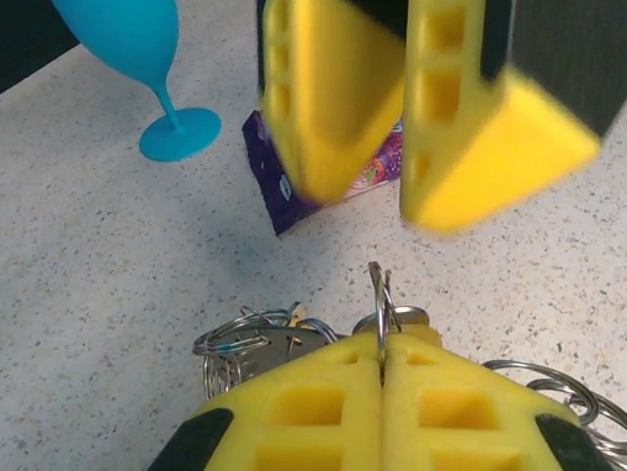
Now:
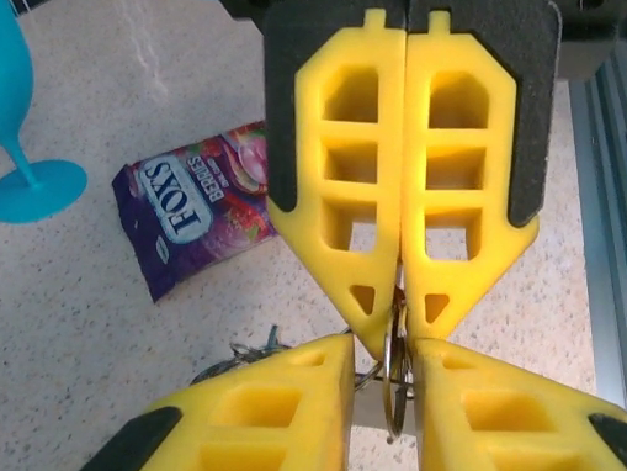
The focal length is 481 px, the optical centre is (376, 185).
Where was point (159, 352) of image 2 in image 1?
[280, 280]
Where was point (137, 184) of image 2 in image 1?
[264, 127]
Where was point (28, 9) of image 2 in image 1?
out of view
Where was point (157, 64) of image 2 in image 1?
hidden
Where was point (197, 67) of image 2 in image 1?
hidden
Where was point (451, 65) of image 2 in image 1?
moved
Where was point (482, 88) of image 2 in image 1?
moved
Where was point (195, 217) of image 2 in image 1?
hidden
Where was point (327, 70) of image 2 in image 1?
moved
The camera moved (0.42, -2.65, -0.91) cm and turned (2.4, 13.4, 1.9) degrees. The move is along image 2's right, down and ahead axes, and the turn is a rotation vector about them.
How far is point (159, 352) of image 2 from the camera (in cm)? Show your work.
In image 1: (280, 280)
Lens distortion: small
With the camera's turn undone = (280, 280) rotated by (-2.4, -13.4, -1.9) degrees = (157, 315)
Shift in y = 315 − 352 = -37 px
Pixels from centre = 315 − 185 = 130 px
Depth = (focal length × move down − pixels from centre × move ahead) / shift = (481 × (-2.65) − 130 × (-0.91)) / (-37) = (-1274.65 − (-118.3)) / (-37) = -1156.35 / (-37) = 31.3 cm
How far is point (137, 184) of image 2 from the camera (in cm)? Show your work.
In image 1: (264, 127)
Lens distortion: small
With the camera's turn undone = (264, 127) rotated by (-2.4, -13.4, -1.9) degrees = (135, 149)
Shift in y = 149 − 184 = -35 px
Pixels from centre = 149 − 185 = -36 px
Depth = (focal length × move down − pixels from centre × move ahead) / shift = (481 × (-2.65) − (-36) × (-0.91)) / (-35) = (-1274.65 − 32.76) / (-35) = -1307.41 / (-35) = 37.4 cm
